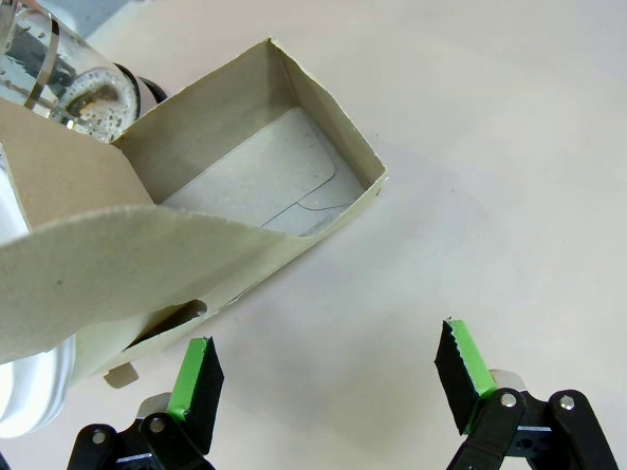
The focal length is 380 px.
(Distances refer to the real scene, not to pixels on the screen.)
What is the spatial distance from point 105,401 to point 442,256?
0.271 meters

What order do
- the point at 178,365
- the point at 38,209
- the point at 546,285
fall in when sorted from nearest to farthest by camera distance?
the point at 38,209, the point at 546,285, the point at 178,365

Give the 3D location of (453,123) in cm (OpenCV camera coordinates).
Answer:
(9.3, -7.5, 23.7)

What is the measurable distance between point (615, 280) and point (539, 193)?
0.293 feet

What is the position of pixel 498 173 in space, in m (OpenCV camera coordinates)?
(0.121, -0.041, 0.230)

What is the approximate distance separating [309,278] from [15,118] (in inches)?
7.32

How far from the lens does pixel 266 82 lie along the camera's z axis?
0.650 feet

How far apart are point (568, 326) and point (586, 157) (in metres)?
0.120

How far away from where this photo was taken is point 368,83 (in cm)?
24.6

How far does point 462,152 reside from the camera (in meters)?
0.234

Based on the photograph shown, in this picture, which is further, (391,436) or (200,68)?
(200,68)

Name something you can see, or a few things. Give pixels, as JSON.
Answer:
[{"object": "glass vessel", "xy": [54, 71]}, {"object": "brown cardboard carrier", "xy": [333, 112]}]

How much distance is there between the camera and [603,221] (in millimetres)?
218

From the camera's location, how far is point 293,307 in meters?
0.239

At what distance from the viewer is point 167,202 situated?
0.840 feet

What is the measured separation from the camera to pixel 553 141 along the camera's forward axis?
22.7 centimetres

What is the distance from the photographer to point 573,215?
221 millimetres
